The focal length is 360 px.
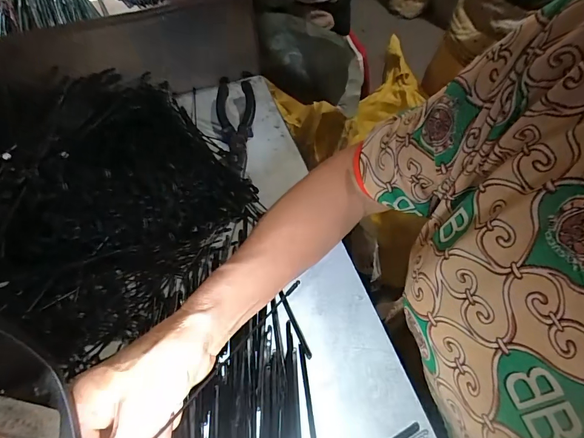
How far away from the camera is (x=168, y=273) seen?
361 millimetres

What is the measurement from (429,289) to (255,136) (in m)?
0.311

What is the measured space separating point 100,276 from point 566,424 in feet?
1.212

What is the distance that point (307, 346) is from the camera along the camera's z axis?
0.318 m

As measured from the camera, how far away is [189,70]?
1.716 ft

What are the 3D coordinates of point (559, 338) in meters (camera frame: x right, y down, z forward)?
(0.137, 0.061, 0.184)

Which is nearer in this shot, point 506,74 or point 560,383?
point 560,383

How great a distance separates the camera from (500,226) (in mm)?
207

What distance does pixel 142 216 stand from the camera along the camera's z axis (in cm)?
38.3

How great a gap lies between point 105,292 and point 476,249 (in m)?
0.321

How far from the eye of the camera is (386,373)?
11.89 inches

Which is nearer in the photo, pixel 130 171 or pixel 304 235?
pixel 304 235

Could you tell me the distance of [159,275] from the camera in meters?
0.359

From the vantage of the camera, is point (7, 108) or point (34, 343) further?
point (7, 108)

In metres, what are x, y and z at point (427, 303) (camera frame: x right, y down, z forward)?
(0.096, 0.060, 0.258)

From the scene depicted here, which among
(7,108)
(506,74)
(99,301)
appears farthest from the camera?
(7,108)

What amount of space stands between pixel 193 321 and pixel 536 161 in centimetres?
22.4

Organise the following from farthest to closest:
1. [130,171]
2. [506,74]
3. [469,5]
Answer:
1. [469,5]
2. [130,171]
3. [506,74]

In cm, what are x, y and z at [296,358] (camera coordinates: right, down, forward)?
(0.4, 12.1, 31.6)

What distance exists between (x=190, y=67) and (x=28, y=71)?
0.194 metres

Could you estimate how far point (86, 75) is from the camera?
0.477 meters

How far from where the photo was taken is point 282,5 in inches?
29.86

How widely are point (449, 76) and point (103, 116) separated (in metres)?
0.853
